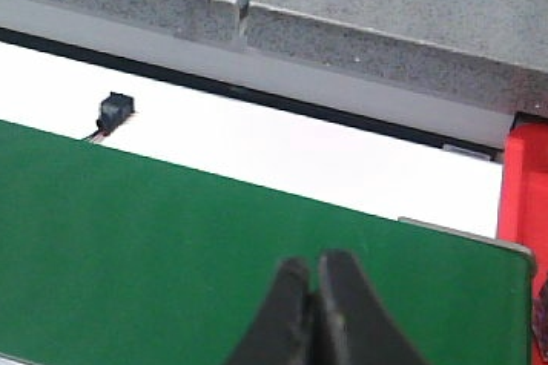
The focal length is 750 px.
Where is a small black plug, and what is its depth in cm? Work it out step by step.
Pixel: (118, 106)
Edge pixels: (98, 126), (128, 95)
Apparent size = sqrt((128 - 98)^2 + (126 - 95)^2) = 43 px
True size ≈ 3.5 cm
Depth = focal length * true size / apparent size = 750 * 3.5 / 43 = 61.0 cm
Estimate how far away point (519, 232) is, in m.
0.521
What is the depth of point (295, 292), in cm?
10.1
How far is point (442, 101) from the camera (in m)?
0.596
